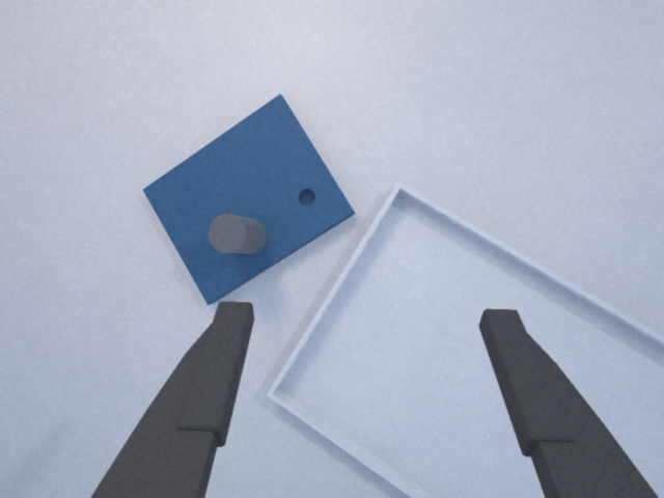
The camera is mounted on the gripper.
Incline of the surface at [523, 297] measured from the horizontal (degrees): 0
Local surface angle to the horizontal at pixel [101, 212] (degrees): 0
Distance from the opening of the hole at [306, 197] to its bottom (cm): 0.7
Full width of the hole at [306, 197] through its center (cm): 1.4
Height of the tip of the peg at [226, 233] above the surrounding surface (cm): 4.8
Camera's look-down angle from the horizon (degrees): 80
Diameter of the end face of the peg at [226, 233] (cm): 2.9
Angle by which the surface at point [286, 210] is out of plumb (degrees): 90
